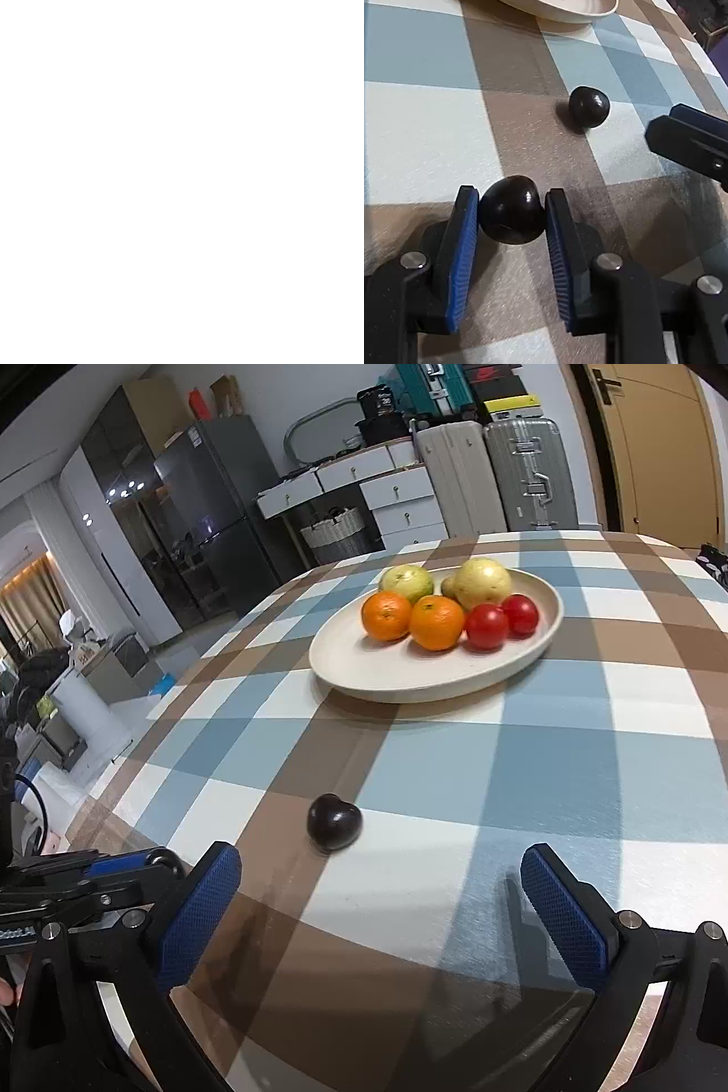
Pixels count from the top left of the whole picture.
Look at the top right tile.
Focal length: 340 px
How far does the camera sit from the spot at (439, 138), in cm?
17.8 cm
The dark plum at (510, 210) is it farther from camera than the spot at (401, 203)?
no
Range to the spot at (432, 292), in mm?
77 mm
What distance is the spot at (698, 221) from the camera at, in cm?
27.1 cm
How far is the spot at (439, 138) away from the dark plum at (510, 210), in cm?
7.6 cm
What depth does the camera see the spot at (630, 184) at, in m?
0.244 m
